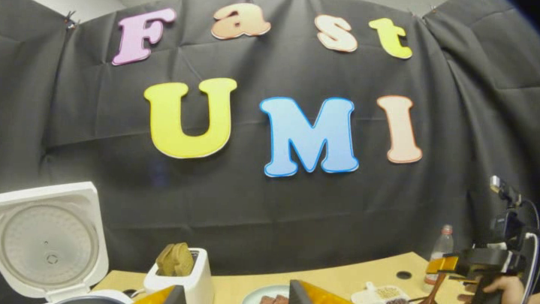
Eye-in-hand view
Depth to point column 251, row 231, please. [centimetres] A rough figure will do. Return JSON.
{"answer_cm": 85}

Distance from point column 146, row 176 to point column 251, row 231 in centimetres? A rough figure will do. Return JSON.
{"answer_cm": 47}

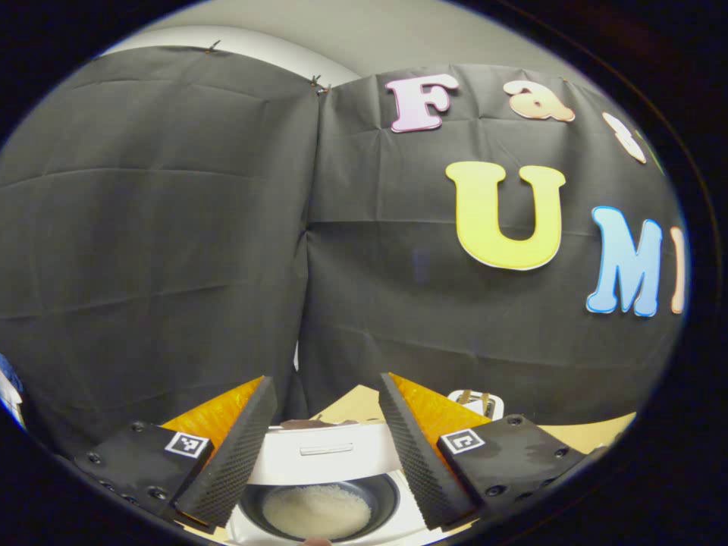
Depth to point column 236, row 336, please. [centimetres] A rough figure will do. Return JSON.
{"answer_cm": 69}

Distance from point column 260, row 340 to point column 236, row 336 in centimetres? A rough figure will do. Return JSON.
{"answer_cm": 10}

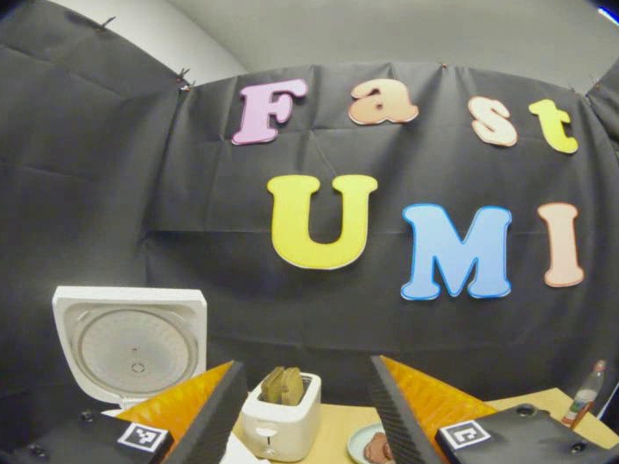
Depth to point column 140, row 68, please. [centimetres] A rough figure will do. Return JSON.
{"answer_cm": 87}

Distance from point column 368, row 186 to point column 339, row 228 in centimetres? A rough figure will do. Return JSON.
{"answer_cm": 18}

